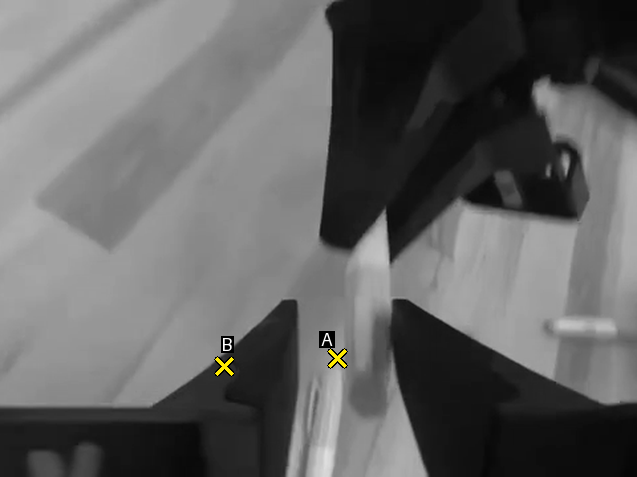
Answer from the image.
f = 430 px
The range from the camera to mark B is 7.0 cm.
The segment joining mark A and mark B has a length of 16.7 cm.
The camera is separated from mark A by 22.9 cm.
